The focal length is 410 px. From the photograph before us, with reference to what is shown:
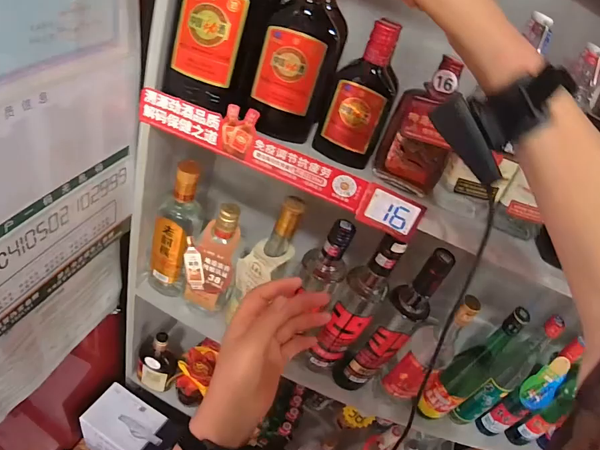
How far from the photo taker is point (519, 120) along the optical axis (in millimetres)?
230

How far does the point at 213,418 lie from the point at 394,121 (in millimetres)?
341

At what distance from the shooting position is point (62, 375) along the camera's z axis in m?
0.86

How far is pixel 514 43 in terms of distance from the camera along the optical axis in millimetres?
213

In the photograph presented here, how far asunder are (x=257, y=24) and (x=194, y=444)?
0.42m

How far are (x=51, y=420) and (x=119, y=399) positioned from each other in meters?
0.25

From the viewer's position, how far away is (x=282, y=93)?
1.365 feet

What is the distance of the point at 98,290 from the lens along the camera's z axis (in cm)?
64.9

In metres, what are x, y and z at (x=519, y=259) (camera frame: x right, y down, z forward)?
(0.258, 0.049, 0.433)

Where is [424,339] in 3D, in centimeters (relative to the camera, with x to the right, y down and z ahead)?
(18.5, 17.0, 56.8)

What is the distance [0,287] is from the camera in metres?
0.34

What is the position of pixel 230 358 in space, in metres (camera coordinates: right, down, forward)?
(-0.059, 0.123, 0.355)

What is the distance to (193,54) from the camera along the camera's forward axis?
1.298 feet

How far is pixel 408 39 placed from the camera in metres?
0.58

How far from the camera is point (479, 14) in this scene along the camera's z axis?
21.3cm
